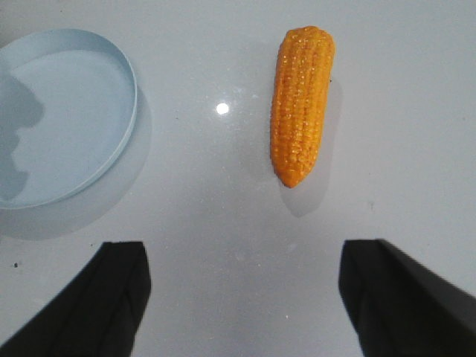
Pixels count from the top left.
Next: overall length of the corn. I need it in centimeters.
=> 13.3 centimetres
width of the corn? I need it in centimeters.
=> 4.0 centimetres
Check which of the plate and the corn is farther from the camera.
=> The plate
